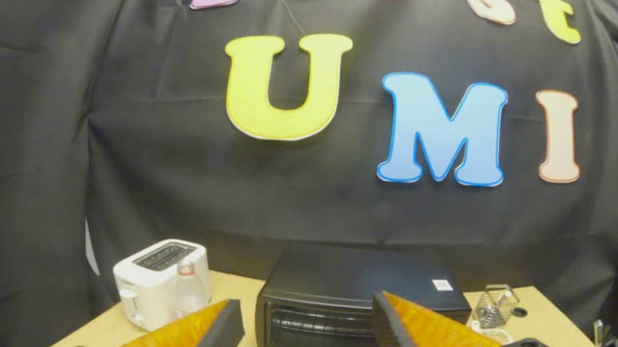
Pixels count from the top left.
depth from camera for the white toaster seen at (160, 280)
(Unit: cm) The white toaster seen at (160, 280) sits about 48.0 centimetres away.
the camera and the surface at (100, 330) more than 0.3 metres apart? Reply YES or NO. YES
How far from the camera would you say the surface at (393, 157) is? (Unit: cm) Roughly 72.5 centimetres.
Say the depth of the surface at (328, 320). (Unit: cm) About 49.4 centimetres.
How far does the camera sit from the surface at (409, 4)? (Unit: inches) Maybe 26.3 inches.
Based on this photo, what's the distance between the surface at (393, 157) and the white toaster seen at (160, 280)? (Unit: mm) approx 642 millimetres
